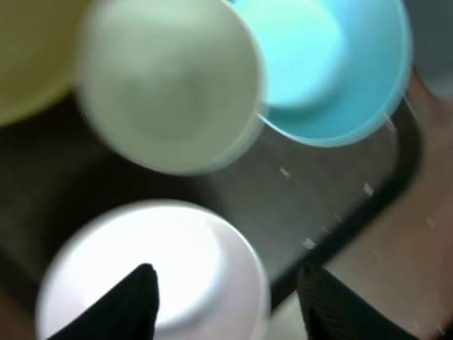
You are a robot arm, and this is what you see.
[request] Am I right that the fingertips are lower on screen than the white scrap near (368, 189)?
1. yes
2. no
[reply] 1
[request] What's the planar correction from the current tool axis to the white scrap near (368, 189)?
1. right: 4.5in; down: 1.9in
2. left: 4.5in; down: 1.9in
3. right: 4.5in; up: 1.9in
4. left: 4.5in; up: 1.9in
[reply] 1
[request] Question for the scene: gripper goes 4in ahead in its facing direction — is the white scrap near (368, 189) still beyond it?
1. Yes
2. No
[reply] 1
